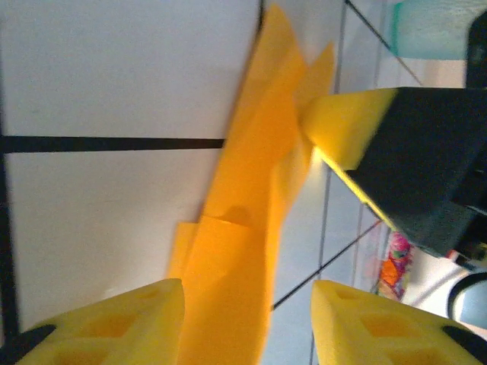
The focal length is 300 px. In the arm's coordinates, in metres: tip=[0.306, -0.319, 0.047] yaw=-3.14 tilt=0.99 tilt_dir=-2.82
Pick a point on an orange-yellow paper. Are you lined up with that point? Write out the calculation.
Orange-yellow paper: pixel (224, 260)
Spot straight below the gripper: (171, 265)
Offset right in the picture ≈ 0.025 m
Offset up in the picture ≈ -0.006 m
Picture right, in the arm's axes = (cos(yaw), sin(yaw)) = (cos(-3.14), sin(-3.14)) = (-1.000, -0.002)
Picture up, in the arm's axes = (-sin(yaw), cos(yaw)) = (0.002, -1.000)
Move = offset right · picture right + offset up · picture up = 0.025 · (-1.000, -0.002) + (-0.006) · (0.002, -1.000) = (-0.025, 0.006) m
Target = tip + move = (0.306, -0.319) + (-0.025, 0.006) = (0.281, -0.313) m
Length of the move = √((-0.025)² + 0.006²) = 0.026 m
Lined up (within 0.02 m)? 0.026 ≥ 0.02, so no
